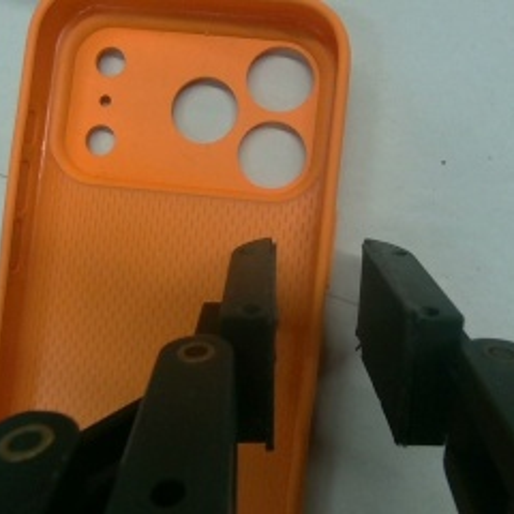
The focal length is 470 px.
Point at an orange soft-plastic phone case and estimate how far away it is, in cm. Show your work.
Position in the image: (129, 219)
Opposite edges: (5, 223), (329, 262)
Size in pixels = √((329 − 5)² + (262 − 223)²) = 326 px
Physical size ≈ 7.7 cm
Depth = focal length × physical size ÷ size in pixels = 470 × 7.7 ÷ 326 = 11.1 cm
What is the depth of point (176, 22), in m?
0.118
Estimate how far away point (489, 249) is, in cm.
11.5
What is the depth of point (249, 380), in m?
0.071
